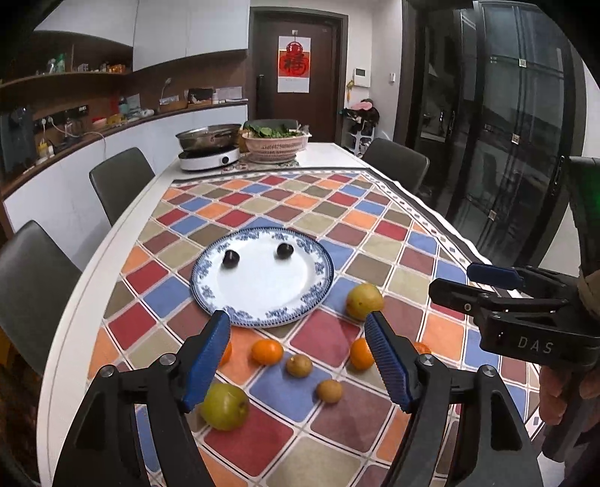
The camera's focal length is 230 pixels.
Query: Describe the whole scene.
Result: A long table with a colorful checkered cloth stands in a home, with fruit, dishware, a pan and a basket of greens on it. Dark chairs sit along its sides, with a white-fronted counter to the left and dark glass-paneled doors to the right. Black gripper jaws with blue pads reach in from the near side.
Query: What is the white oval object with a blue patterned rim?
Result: It is a plate.
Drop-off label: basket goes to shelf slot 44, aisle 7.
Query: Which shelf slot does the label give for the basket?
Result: The label gives shelf slot 44.
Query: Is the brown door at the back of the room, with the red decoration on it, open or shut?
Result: The brown door is shut.
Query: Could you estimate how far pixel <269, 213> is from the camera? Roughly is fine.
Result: 51 cm
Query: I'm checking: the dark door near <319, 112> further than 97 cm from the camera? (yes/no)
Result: yes
